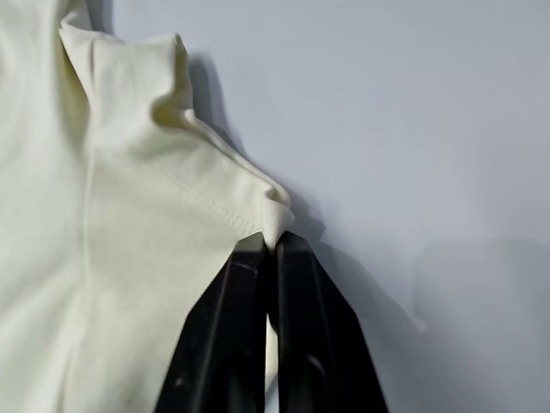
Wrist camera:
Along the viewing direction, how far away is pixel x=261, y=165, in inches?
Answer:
Pixel x=261, y=165 sits about 4.4 inches away.
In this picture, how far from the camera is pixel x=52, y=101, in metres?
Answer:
The camera is 0.139 metres from pixel x=52, y=101.
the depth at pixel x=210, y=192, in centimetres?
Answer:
Pixel x=210, y=192 sits about 10.8 centimetres away.
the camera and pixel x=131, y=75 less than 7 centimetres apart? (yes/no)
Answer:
no
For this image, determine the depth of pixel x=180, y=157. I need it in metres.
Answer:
That's 0.112 metres.
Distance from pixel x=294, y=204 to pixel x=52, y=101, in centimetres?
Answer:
Roughly 14.3 centimetres.
